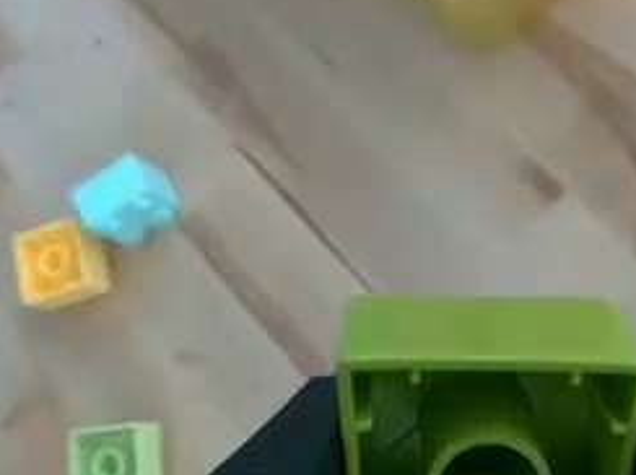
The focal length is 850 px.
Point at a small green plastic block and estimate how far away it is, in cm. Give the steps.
Pixel: (115, 452)
Edge pixels: (68, 470), (161, 461)
Span in the image = √((161 − 68)² + (470 − 461)²) = 93 px
Actual span ≈ 3.9 cm
Distance from the camera = focal length × actual span / span in the image = 850 × 3.9 / 93 = 35.6 cm
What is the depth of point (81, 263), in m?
0.361
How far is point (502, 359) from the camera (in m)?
0.084
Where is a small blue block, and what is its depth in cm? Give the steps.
Pixel: (128, 203)
Edge pixels: (104, 170), (146, 233)
Span in the image = √((146 − 104)² + (233 − 170)²) = 76 px
Actual span ≈ 3.2 cm
Distance from the camera = focal length × actual span / span in the image = 850 × 3.2 / 76 = 35.8 cm
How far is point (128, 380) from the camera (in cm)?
37.0
